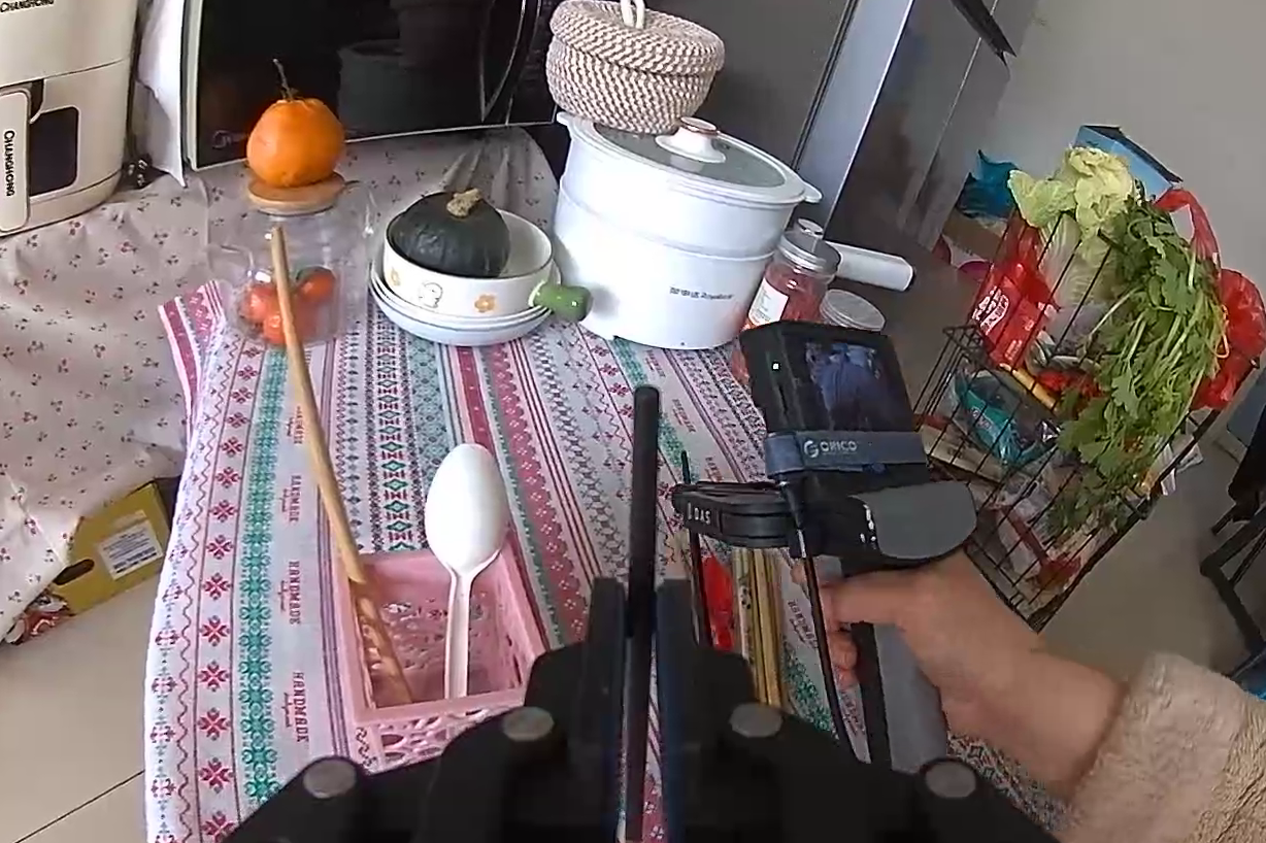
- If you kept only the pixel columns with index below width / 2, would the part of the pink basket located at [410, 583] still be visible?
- yes
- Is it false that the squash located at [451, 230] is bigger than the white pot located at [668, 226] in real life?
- yes
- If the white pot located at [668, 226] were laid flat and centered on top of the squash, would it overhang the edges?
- yes
